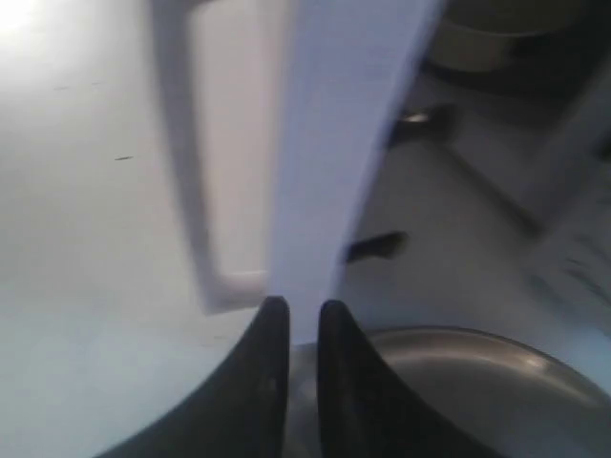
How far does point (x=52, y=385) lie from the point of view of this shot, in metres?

0.274 metres

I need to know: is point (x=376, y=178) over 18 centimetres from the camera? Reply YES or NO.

YES

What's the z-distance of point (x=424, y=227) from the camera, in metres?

0.367 metres

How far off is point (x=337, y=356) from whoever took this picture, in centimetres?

8.8 centimetres

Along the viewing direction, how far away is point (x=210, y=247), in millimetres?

341 millimetres

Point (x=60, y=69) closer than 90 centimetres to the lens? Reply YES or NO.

YES

